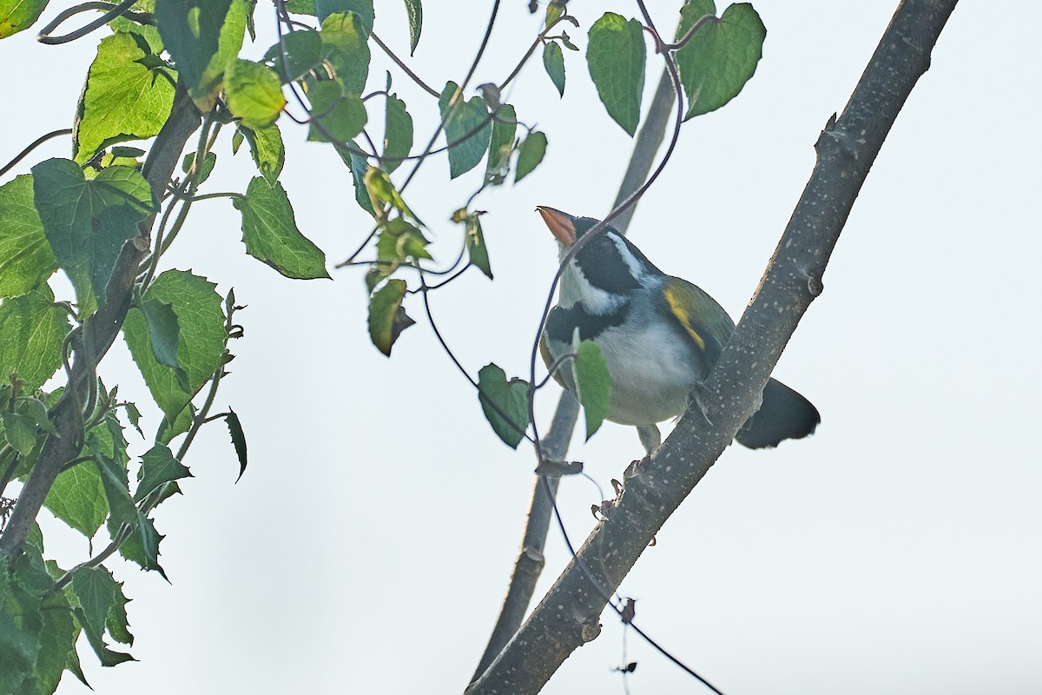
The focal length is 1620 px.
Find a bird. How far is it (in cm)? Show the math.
Position in the image: (648, 337)
Edges: (536, 209), (780, 440)
Apparent size = √((780 - 536)² + (440 - 209)²) = 336 px
True size ≈ 11.5 cm
Distance from the camera = focal length × true size / apparent size = 1620 × 11.5 / 336 = 55.4 cm
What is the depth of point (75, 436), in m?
0.357
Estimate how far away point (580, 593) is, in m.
0.400
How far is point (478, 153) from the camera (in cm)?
34.7
